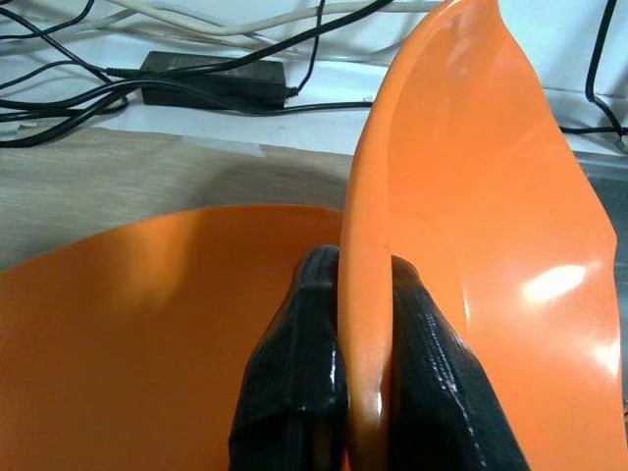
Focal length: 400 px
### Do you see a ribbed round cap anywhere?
Nope

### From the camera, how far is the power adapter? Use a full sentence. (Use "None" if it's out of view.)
The power adapter has a depth from the camera of 0.367 m.

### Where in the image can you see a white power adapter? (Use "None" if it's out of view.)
None

